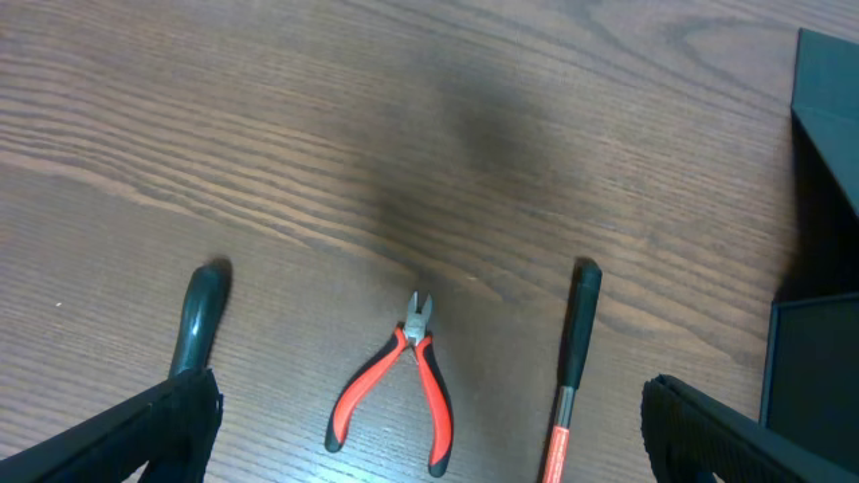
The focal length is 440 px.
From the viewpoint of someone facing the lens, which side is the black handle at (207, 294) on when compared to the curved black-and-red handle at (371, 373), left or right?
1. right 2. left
1
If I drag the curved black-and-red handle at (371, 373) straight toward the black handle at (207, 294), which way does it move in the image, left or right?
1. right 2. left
2
